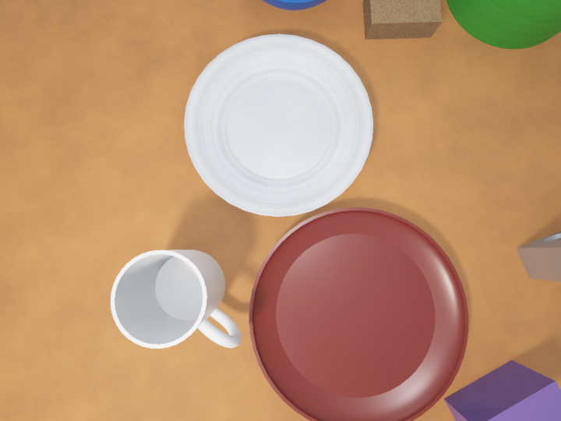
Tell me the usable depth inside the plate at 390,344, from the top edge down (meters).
0.014
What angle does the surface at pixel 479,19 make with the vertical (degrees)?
4
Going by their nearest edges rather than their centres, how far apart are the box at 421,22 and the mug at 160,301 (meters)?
0.298
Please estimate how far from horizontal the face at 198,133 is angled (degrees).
24
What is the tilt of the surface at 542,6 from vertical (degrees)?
2
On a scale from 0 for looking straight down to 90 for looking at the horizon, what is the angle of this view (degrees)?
6
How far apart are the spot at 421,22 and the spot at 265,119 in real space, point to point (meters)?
0.195
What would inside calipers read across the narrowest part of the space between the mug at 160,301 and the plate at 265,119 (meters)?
0.057
